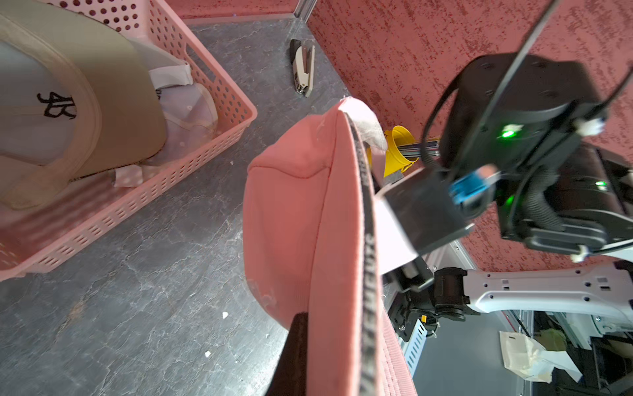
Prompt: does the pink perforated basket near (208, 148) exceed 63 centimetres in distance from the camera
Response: no

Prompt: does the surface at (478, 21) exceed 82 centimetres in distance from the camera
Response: no

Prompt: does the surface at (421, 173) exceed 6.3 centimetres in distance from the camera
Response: yes

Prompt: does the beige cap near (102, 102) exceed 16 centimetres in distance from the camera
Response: yes

